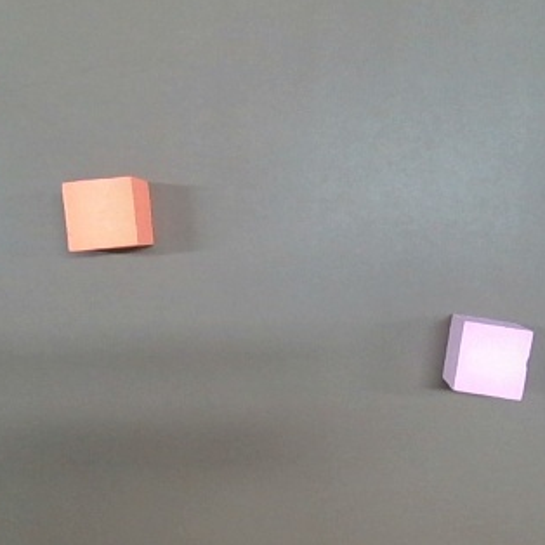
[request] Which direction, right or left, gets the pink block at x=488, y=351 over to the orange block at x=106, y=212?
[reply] left
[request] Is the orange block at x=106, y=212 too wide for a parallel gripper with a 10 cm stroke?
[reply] no
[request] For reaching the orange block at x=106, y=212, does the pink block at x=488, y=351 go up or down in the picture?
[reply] up
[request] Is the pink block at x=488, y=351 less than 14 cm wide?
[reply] yes
